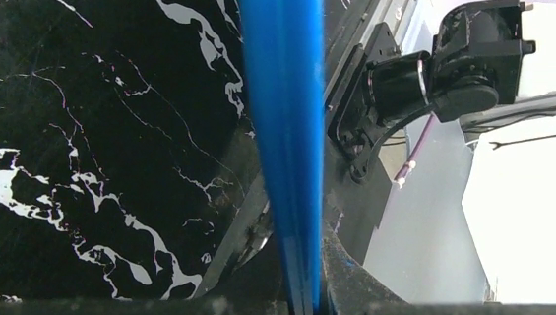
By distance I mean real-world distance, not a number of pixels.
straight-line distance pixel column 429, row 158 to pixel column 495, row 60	25 centimetres
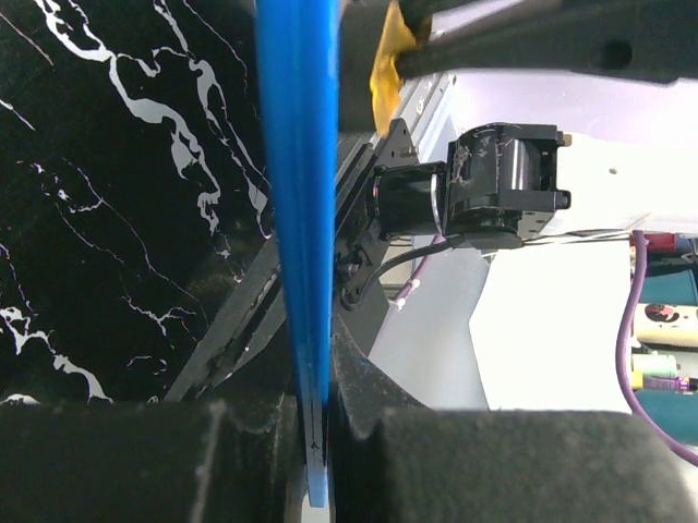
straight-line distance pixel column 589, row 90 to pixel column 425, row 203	35 centimetres
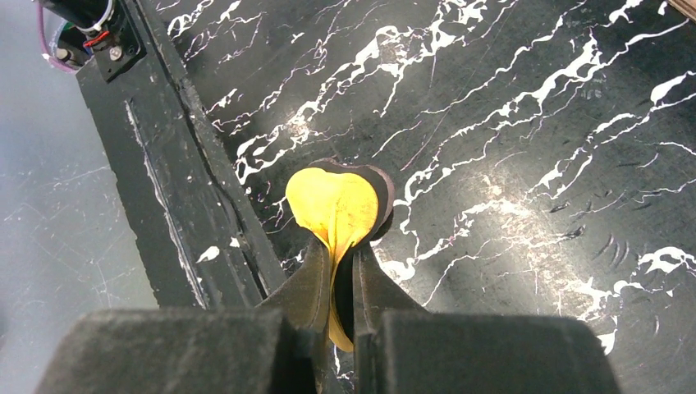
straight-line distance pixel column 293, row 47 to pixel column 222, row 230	21 centimetres
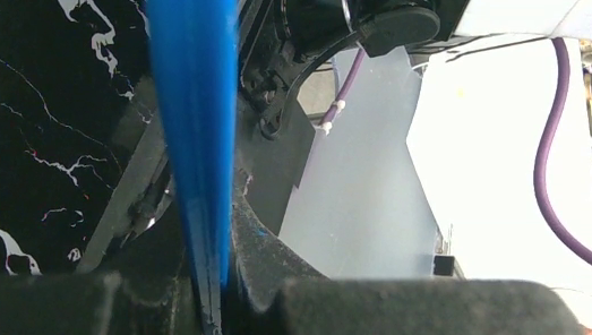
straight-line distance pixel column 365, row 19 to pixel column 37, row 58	22 centimetres
